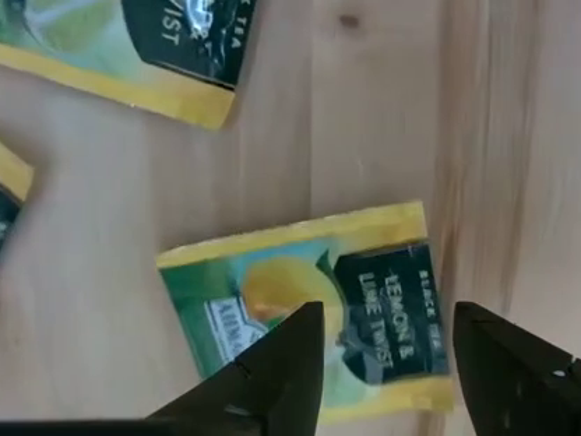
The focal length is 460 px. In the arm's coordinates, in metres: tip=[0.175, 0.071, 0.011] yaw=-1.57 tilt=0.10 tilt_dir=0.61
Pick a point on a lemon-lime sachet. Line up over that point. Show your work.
Lemon-lime sachet: pixel (349, 260)
Going straight down, the gripper lands at: (397, 296)
Offset right in the picture ≈ -0.013 m
Offset up in the picture ≈ 0.010 m
Picture right, in the arm's axes = (cos(yaw), sin(yaw)) = (cos(-1.57), sin(-1.57)) = (0.001, -1.000)
Picture up, in the arm's axes = (-sin(yaw), cos(yaw)) = (1.000, 0.001)
Move = offset right * picture right + offset up * picture up = -0.013 * (0.001, -1.000) + 0.010 * (1.000, 0.001) = (0.010, 0.013) m
Goal = tip + move = (0.175, 0.071) + (0.010, 0.013) = (0.185, 0.084) m
Length of the move = sqrt(0.010^2 + 0.013^2) = 0.016 m
Lined up already (within 0.02 m)? 0.016 < 0.02, so yes
